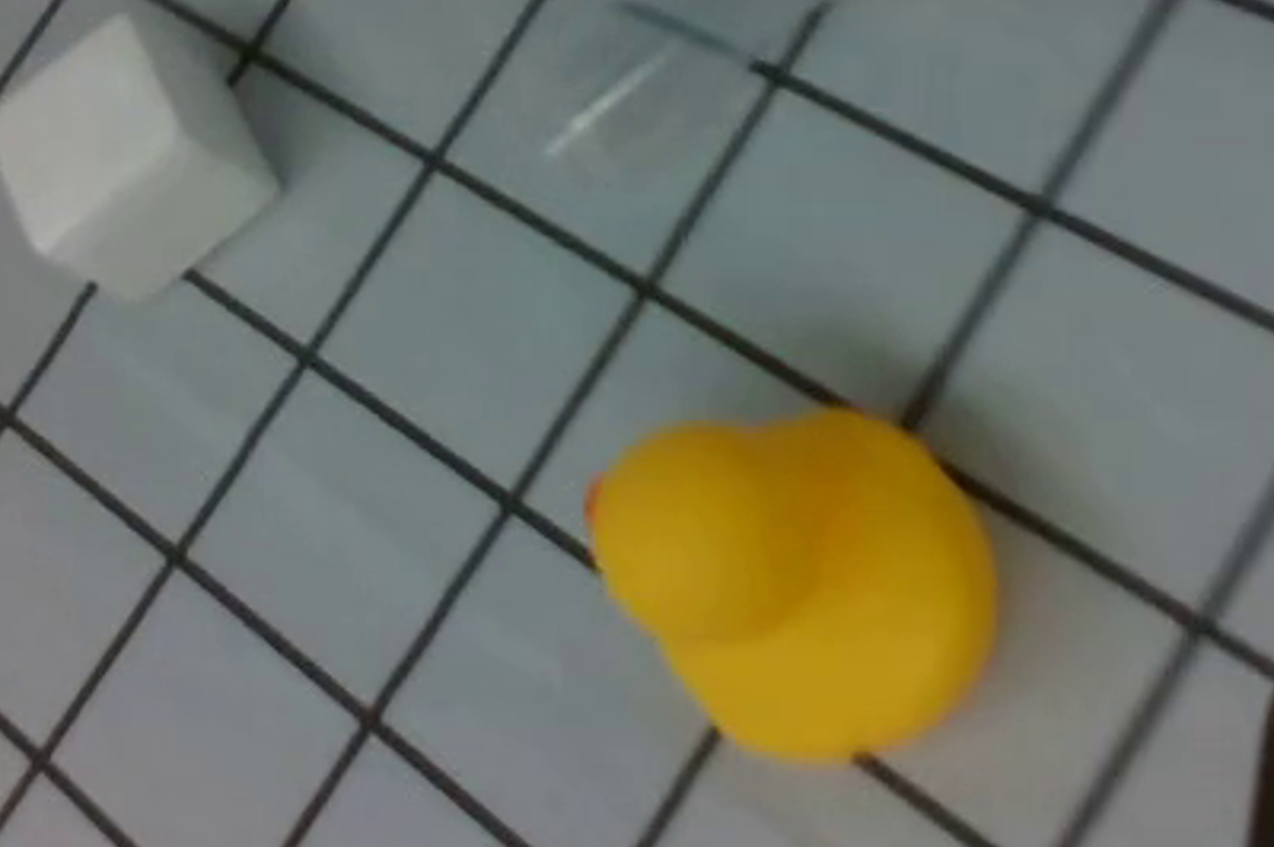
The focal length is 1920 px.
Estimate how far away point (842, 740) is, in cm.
28.1
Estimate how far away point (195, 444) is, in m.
0.371
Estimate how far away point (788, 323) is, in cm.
33.0
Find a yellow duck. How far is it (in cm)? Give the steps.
Location: (807, 568)
Edges: (691, 425), (930, 723)
Apparent size = √((930 - 691)² + (723 - 425)²) = 382 px
Physical size ≈ 5.5 cm
Distance from the camera = focal length × physical size / apparent size = 1920 × 5.5 / 382 = 27.6 cm
